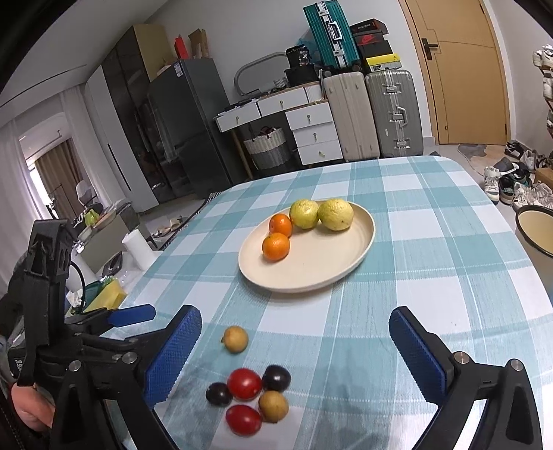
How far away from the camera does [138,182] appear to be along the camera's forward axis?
3.091m

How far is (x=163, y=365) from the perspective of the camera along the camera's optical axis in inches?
2.61

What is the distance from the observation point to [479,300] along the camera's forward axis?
0.162 m

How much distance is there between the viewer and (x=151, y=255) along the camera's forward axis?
0.729 meters

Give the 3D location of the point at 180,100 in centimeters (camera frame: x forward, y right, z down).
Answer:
(210.2, -107.6, -138.5)

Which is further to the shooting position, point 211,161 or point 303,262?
point 211,161

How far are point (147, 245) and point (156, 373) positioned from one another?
2.565ft

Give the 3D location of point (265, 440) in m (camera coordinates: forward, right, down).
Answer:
(0.133, -0.015, 0.186)

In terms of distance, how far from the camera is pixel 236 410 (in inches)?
5.73

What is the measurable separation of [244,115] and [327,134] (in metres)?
0.861

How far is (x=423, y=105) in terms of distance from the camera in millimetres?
1853

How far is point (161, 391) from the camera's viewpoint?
0.059 meters

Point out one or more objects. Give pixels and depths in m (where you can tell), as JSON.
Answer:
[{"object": "lone small brown fruit", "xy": [235, 338], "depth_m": 0.221}, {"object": "cream bin", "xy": [548, 241]}, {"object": "cream plate", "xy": [322, 264], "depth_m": 0.302}]

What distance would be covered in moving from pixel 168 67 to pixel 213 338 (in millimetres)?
2707

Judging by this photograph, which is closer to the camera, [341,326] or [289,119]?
[341,326]

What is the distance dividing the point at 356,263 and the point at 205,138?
2466 millimetres

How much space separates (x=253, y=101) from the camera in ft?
6.650

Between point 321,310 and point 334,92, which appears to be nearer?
point 321,310
